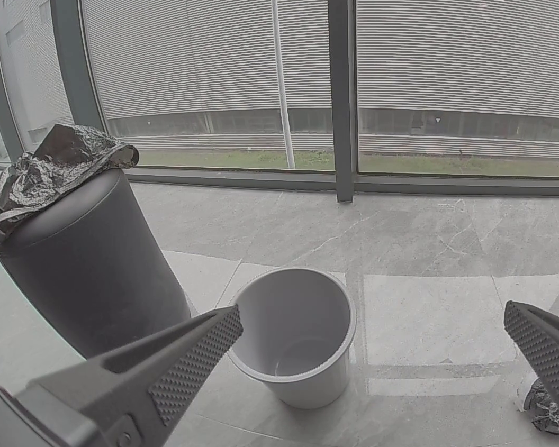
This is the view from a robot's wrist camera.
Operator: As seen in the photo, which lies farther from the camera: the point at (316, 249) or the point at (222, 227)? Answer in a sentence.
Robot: When the point at (316, 249) and the point at (222, 227) are compared by camera distance, the farther is the point at (222, 227).
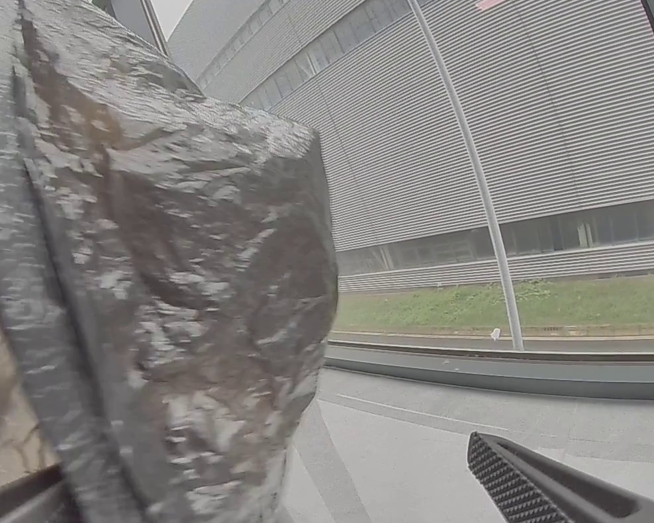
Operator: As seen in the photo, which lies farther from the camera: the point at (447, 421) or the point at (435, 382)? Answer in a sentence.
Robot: When the point at (447, 421) and the point at (435, 382) are compared by camera distance, the farther is the point at (435, 382).
